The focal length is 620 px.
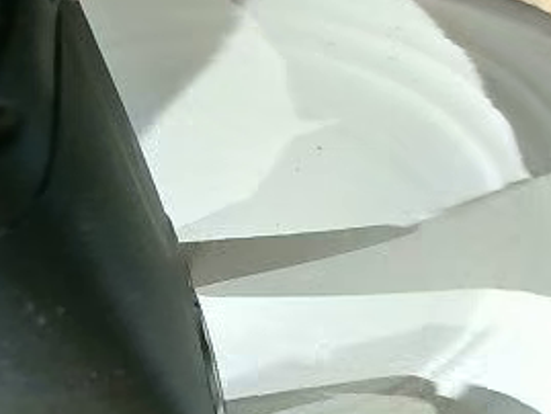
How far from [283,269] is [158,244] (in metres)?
0.089

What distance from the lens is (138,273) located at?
6.8 cm

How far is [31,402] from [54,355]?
0.036 feet

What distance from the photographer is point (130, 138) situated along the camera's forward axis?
2.85 inches

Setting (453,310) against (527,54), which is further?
(453,310)

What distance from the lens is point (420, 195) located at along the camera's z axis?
0.478 feet

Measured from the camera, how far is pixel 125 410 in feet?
0.243

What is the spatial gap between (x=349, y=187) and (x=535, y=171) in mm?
37

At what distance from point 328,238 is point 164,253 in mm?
84

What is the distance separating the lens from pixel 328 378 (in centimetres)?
19.0

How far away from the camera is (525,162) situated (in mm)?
130

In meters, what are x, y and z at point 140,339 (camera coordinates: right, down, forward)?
(-0.016, 0.016, 0.071)

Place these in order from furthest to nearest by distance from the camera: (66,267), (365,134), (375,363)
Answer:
(375,363), (365,134), (66,267)

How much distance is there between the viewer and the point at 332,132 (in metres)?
0.134

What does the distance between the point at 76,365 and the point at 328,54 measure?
70mm

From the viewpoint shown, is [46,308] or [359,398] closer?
[46,308]

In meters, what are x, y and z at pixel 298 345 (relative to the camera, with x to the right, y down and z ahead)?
(0.006, 0.041, 0.182)

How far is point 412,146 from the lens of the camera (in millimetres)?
135

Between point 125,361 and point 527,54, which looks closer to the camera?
point 125,361

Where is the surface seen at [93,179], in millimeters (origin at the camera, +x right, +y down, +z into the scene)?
(-18, -3, 59)

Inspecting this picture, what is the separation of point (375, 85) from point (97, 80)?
0.067 m

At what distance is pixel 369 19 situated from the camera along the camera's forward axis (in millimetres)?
99

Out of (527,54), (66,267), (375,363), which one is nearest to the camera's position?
(66,267)
